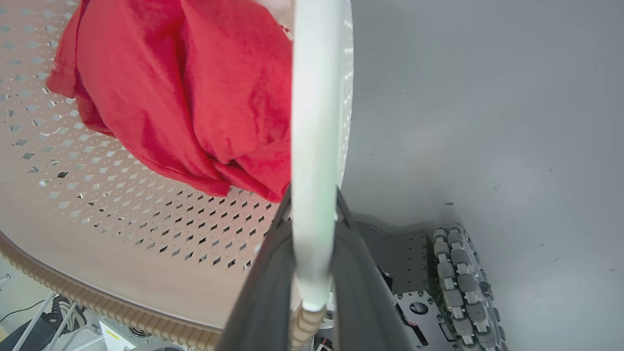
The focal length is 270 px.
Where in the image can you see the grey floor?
(506, 114)

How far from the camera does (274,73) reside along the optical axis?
201mm

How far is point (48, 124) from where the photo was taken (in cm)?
23.9

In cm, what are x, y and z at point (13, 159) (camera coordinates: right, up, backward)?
(-25.2, 1.4, -21.2)

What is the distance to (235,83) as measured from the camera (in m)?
0.202

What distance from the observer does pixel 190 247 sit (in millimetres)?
201

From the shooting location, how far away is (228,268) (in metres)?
0.185

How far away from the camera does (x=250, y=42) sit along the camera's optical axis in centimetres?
19.4

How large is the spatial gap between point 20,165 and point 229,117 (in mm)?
186

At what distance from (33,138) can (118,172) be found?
0.077m

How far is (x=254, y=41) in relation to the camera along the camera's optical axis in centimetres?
19.5

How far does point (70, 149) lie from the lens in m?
0.244

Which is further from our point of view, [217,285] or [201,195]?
[201,195]

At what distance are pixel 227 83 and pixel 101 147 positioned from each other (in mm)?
157

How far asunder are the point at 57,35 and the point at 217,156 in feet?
0.641

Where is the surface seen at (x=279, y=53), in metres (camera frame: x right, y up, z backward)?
(-0.025, 0.091, -0.198)
